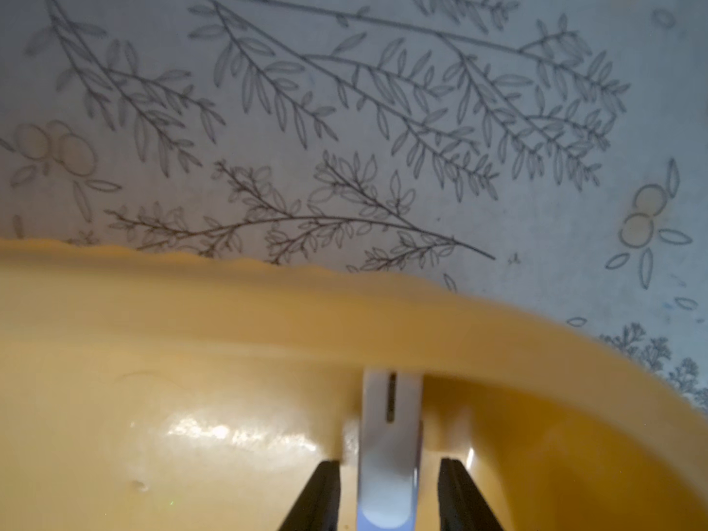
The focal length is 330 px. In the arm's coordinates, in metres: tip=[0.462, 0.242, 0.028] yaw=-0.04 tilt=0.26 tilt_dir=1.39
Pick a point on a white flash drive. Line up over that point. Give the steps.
White flash drive: pixel (389, 454)
Spot straight below the gripper: (391, 477)
Offset right in the picture ≈ 0.000 m
Offset up in the picture ≈ 0.012 m
Picture right, in the arm's axes = (cos(yaw), sin(yaw)) = (cos(-0.04), sin(-0.04)) = (0.999, -0.040)
Picture up, in the arm's axes = (-sin(yaw), cos(yaw)) = (0.040, 0.999)
Move = offset right × picture right + offset up × picture up = 0.000 × (0.999, -0.040) + 0.012 × (0.040, 0.999) = (0.000, 0.012) m
Goal = tip + move = (0.462, 0.242) + (0.000, 0.012) = (0.462, 0.254) m
Distance to move = √(0.000² + 0.012²) = 0.012 m
Lined up before the move (within 0.02 m)? 0.012 < 0.02, so yes
